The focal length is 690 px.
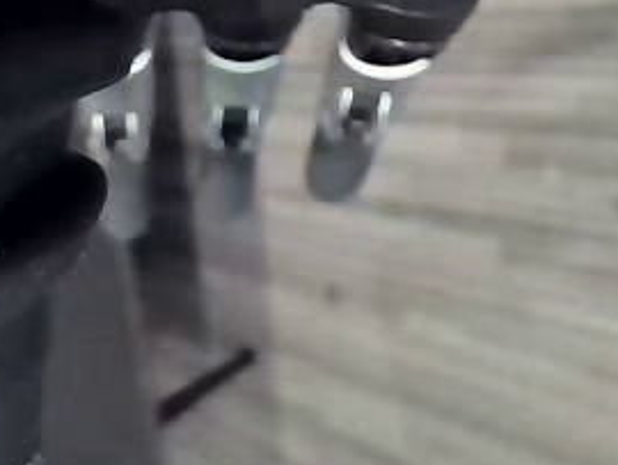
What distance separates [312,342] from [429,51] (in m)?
0.96

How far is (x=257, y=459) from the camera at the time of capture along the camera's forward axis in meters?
1.28

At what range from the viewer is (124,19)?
63mm

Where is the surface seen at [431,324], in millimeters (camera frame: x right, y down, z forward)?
(150, 118, 921)

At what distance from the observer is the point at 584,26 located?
0.69 m

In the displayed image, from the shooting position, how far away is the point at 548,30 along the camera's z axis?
0.71 m

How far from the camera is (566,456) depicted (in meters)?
0.88

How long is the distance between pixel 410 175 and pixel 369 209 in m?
0.08

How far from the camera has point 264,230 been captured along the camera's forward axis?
103.8 cm

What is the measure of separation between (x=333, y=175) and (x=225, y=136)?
3.2 centimetres

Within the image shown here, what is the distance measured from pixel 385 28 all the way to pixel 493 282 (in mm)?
765

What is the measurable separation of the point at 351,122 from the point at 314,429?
1.05m

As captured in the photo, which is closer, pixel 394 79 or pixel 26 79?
pixel 26 79

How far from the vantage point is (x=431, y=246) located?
2.879 feet

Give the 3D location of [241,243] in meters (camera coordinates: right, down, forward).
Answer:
(-0.108, 0.018, 1.082)

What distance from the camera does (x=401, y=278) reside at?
0.92 meters

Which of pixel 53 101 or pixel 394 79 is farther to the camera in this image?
pixel 394 79

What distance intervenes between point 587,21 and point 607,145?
11.5 centimetres

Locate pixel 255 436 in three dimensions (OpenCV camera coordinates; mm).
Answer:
(-100, 374, 1252)

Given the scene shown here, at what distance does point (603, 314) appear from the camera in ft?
2.57
